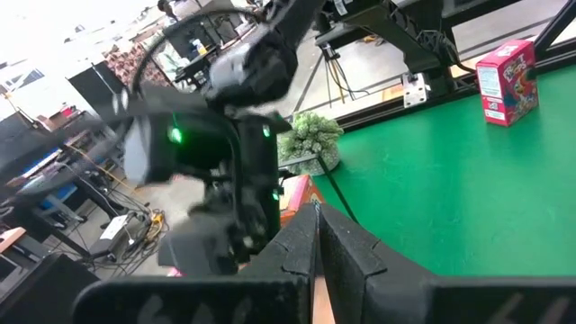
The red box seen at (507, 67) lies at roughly 44.6 cm from the camera.
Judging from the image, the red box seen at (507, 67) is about 13.3 cm long.
